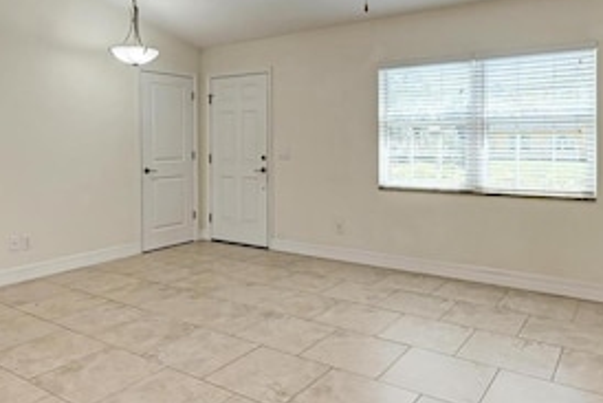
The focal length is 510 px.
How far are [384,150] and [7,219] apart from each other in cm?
360

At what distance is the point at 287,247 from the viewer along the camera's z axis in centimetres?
599

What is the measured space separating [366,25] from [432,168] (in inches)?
63.3

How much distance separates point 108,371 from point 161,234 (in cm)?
322

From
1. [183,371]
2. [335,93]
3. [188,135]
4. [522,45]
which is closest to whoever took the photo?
[183,371]

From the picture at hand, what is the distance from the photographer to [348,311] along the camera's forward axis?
3993 millimetres

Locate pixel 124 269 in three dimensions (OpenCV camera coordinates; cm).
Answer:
(-177, 63, 519)

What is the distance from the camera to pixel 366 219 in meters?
5.33

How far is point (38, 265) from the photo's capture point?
16.2 ft

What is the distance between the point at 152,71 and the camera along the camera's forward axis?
577 centimetres

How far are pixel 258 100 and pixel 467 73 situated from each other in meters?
2.50

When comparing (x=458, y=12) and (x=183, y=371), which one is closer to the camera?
(x=183, y=371)

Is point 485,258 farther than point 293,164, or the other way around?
point 293,164

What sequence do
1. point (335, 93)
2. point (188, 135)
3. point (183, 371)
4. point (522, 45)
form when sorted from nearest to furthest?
point (183, 371) → point (522, 45) → point (335, 93) → point (188, 135)

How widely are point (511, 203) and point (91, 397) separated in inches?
138

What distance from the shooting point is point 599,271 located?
163 inches

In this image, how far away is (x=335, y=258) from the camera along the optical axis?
5614mm

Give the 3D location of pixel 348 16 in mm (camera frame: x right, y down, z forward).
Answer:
(477, -1902, 4947)

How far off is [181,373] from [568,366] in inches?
86.6

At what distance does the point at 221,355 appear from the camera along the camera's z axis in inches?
127

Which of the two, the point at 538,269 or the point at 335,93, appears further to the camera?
the point at 335,93

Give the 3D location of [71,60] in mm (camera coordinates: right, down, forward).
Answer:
(-2300, -1439, 4926)

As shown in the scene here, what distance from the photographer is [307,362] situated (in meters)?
3.13
